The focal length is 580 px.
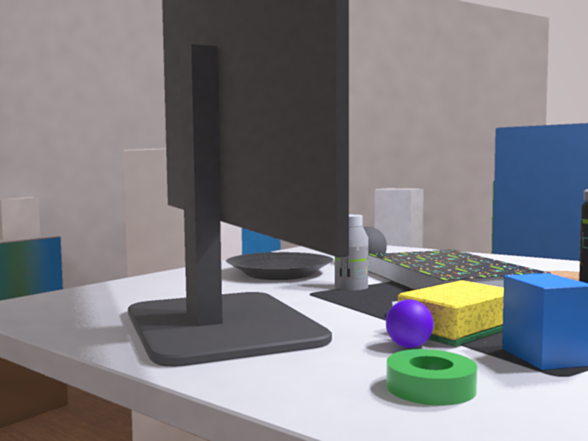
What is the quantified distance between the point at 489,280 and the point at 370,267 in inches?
8.78

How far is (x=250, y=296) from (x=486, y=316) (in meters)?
0.279

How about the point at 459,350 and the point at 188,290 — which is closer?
the point at 459,350

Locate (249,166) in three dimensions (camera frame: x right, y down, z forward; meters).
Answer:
(-0.037, -0.045, 0.480)

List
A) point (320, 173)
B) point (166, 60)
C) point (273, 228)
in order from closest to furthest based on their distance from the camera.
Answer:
point (320, 173) → point (273, 228) → point (166, 60)

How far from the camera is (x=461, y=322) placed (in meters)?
0.527

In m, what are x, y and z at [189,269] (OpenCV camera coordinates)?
(-0.107, 0.050, 0.594)

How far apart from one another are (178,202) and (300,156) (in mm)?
424

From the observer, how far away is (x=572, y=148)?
1.776 meters

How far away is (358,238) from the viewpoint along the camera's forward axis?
768mm

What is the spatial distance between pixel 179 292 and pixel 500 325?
0.408 meters

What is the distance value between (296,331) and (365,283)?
9.96 inches

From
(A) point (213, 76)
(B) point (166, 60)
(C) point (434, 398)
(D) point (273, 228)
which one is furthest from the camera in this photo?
(B) point (166, 60)

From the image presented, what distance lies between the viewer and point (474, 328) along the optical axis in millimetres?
540

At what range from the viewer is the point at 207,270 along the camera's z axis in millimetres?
567

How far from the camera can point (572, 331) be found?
1.521ft

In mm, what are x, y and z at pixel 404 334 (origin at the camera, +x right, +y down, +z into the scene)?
(97, 100, 510)

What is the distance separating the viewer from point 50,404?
2.611 metres

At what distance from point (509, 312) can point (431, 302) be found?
7.0 cm

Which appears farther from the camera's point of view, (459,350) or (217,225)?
(217,225)

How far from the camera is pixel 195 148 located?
55.3cm

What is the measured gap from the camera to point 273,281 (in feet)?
2.762
